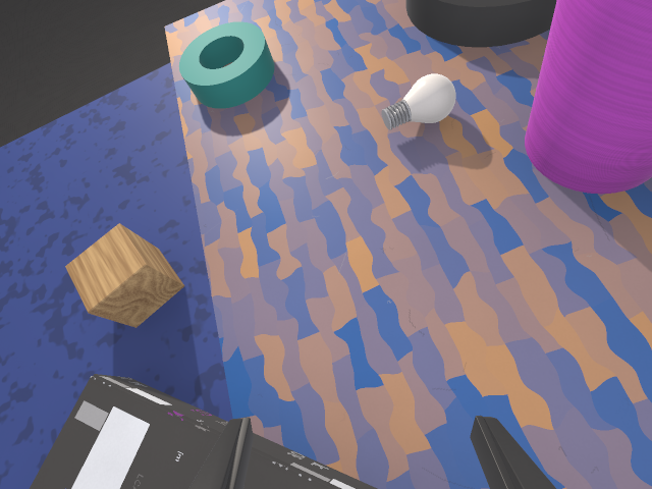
Depth reading at the surface at (457, 299)?
A: 6 inches
B: 4 inches
A
What's the camera depth reading for the bulb at (423, 102)?
A: 14 inches
B: 29 inches
C: 7 inches
C
What's the distance from my viewpoint to the block at (123, 277)?
A: 4 inches
B: 10 inches
C: 6 inches
D: 18 inches
C
I'm trying to tell which is farther from the camera, the surface at (369, 344) or the surface at (515, 118).
A: the surface at (515, 118)
B: the surface at (369, 344)
A
